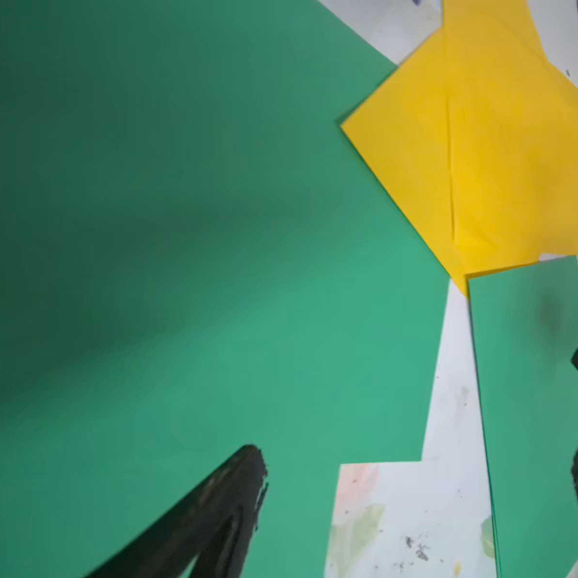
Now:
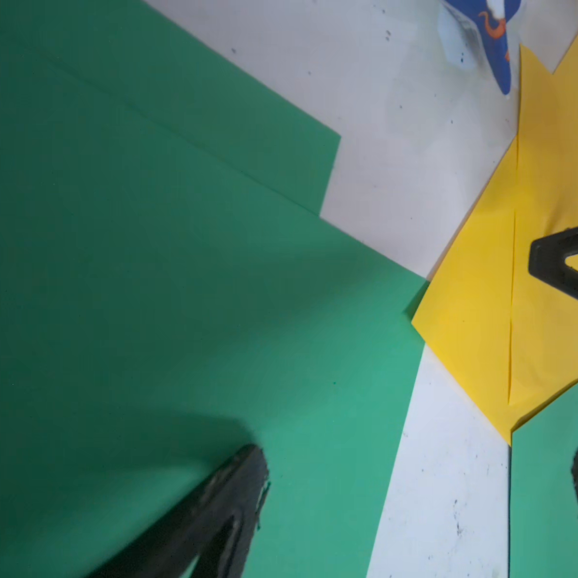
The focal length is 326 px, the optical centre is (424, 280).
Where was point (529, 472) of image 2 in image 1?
[491, 319]
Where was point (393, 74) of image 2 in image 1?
out of view
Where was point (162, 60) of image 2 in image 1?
out of view
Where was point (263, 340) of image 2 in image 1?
[254, 146]
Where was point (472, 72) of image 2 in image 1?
out of view
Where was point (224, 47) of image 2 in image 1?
out of view
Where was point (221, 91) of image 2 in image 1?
out of view
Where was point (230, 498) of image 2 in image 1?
on the gripper
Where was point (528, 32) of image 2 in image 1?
out of view
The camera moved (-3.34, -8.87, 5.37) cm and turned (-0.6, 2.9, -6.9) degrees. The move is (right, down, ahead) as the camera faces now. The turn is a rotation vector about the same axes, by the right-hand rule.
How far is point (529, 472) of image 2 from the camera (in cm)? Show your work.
Match in image 1: (491, 319)
Lens distortion: small, but non-square pixels can throw off triangulation
Estimated depth ≈ 22.1 cm
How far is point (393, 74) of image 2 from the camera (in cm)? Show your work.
Match in image 1: out of view, so can't triangulate
Estimated depth ≈ 13.1 cm
